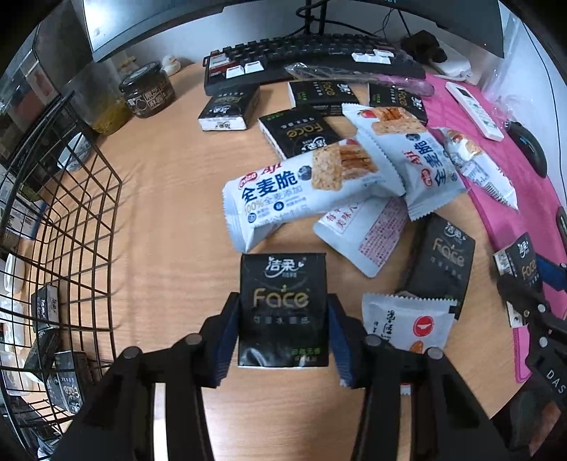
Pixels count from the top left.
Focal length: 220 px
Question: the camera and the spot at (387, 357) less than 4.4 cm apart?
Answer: no

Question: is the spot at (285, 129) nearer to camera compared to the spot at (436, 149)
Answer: no

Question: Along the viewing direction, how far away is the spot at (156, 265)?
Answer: 14 cm

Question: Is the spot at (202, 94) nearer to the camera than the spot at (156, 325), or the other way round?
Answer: the spot at (156, 325)

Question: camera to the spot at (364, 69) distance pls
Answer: 20 cm

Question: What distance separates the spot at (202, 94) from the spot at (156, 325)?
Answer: 27 cm

